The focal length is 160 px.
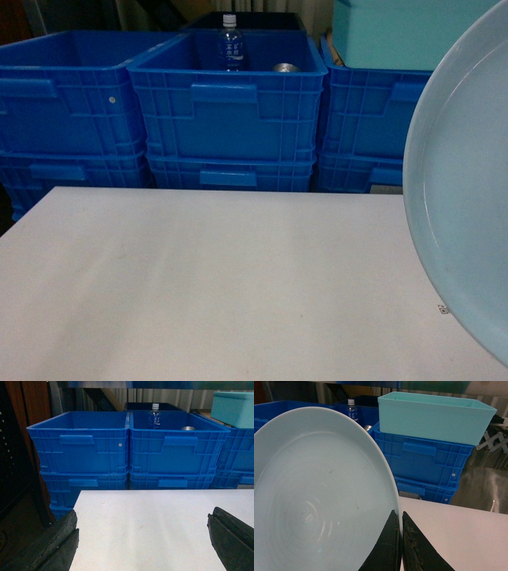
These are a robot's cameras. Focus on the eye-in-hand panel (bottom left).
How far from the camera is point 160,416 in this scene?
0.790m

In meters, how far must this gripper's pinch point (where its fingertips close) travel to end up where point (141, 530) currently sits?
0.335

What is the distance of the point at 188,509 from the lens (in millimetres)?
488

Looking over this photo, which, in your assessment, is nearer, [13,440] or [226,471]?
[226,471]

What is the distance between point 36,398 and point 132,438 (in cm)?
61.7

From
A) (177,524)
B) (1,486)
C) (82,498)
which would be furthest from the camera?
(1,486)

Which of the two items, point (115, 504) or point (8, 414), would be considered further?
point (8, 414)

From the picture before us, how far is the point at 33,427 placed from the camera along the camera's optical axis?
1.627ft

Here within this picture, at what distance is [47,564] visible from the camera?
74 mm

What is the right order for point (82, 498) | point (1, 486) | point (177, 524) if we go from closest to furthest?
point (177, 524) → point (82, 498) → point (1, 486)

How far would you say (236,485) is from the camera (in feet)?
2.057

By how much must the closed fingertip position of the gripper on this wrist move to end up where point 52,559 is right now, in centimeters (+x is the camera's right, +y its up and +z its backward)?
(-4.7, -1.6, 2.3)

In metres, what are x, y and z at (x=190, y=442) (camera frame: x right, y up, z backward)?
(0.184, 0.116, -0.495)

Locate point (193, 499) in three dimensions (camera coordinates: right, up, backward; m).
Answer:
(0.208, -0.065, -0.529)

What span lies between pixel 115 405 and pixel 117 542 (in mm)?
1211

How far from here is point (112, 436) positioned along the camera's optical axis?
1.621ft

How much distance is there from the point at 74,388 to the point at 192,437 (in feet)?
3.033

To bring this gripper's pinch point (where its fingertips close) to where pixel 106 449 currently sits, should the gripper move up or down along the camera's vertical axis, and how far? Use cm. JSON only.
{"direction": "up", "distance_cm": 12.2}

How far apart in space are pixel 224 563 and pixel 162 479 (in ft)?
1.619

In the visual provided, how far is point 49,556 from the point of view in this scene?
76mm

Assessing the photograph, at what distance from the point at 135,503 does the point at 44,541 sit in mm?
443

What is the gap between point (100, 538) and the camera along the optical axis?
0.392 m

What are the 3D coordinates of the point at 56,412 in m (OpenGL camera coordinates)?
(-0.359, 0.328, -0.772)

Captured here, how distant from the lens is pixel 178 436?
0.493 meters

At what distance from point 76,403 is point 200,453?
0.930m

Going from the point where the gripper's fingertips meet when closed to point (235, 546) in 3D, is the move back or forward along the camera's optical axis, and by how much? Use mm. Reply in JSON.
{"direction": "back", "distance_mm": 24}
